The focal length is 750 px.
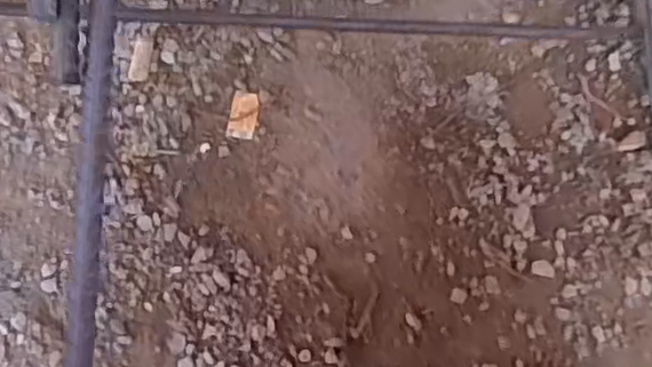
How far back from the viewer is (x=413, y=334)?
1.475 ft

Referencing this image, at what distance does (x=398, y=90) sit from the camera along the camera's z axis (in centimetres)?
45.9

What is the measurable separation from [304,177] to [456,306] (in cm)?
11.6

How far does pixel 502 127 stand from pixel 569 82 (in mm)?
51

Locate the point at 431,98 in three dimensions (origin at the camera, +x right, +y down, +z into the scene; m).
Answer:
(0.063, -0.052, 0.461)

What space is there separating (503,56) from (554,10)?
0.043 meters

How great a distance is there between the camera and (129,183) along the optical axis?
430 millimetres

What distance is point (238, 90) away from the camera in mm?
442

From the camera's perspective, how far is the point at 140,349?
0.429m

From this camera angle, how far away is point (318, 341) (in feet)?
1.453

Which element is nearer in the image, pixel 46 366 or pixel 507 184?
pixel 46 366

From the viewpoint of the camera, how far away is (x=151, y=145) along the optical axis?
16.99 inches

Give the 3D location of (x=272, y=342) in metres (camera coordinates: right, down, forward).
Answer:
(-0.032, 0.091, 0.439)

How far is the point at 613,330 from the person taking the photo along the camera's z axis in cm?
46.7

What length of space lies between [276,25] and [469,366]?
22.9 cm

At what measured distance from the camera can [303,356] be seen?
0.441 meters

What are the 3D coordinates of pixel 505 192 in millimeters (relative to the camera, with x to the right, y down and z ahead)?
(106, 4, 464)

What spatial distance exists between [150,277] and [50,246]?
6.0 centimetres

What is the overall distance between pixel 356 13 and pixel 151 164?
15.5 cm
